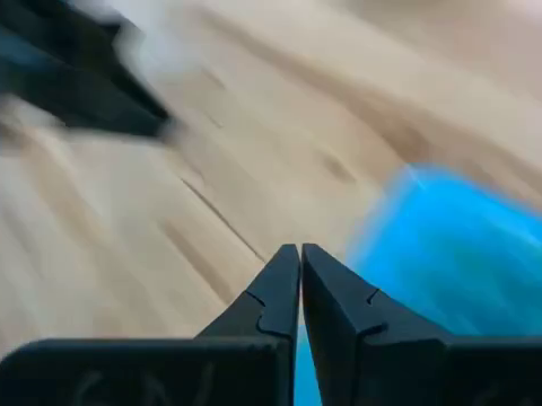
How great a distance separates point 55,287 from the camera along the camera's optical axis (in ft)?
1.22

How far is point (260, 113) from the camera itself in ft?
0.94

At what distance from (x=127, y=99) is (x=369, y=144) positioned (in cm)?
16.2

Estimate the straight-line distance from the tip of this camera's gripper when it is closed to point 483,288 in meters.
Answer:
0.14

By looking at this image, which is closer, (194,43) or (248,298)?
(248,298)

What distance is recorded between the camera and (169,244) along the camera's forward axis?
30.7 cm

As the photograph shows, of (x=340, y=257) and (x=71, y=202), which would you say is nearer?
(x=340, y=257)

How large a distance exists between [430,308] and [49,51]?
25.6 centimetres

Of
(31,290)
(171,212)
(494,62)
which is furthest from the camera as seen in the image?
(31,290)

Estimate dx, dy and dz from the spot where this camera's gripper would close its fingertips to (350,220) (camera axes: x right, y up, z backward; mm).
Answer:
(40, 7, -127)

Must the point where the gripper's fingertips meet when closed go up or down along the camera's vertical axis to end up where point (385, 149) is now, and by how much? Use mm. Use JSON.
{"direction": "up", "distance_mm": 53}

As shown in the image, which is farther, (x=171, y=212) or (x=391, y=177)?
(x=171, y=212)

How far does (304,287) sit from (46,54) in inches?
7.80

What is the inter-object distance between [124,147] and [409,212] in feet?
0.89

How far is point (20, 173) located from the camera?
17.59 inches

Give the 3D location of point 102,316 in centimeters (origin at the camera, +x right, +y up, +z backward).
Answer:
(-15.3, -10.2, -33.1)

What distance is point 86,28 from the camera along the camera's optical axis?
24.1 centimetres

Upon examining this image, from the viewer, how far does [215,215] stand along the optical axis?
0.29m

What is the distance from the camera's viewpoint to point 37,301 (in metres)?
0.38

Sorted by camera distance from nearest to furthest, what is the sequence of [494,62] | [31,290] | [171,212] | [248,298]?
[248,298], [494,62], [171,212], [31,290]

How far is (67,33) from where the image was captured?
22.3cm

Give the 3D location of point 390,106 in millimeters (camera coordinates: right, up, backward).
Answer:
(78, 63, -239)

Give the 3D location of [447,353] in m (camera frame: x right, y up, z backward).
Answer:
(0.018, -0.015, -0.037)

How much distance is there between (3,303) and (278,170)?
1.200ft

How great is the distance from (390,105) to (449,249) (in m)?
0.10

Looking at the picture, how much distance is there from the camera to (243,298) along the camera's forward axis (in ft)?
0.23

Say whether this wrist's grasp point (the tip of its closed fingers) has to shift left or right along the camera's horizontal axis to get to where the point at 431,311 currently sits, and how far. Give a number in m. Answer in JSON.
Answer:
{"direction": "right", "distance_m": 0.079}
